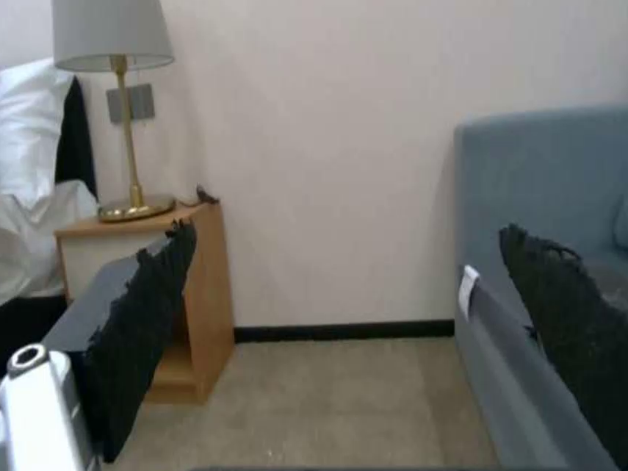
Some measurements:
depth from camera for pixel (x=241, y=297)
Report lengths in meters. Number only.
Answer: 1.386
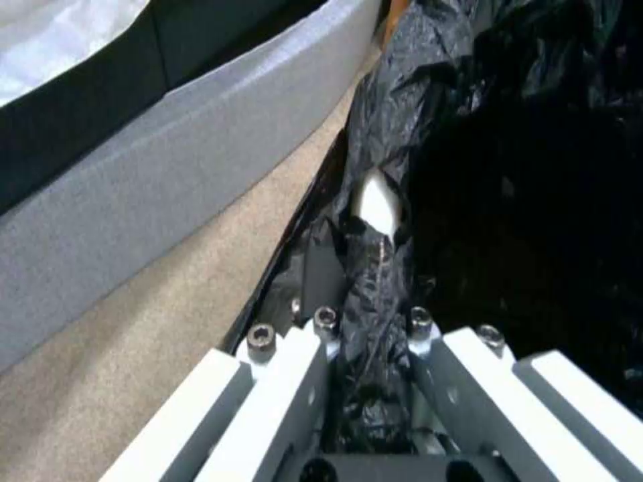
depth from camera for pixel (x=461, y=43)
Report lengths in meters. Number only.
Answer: 0.143
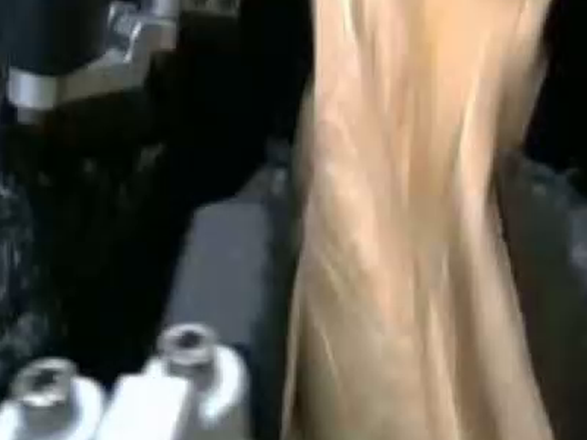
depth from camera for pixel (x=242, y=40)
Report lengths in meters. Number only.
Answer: 0.223
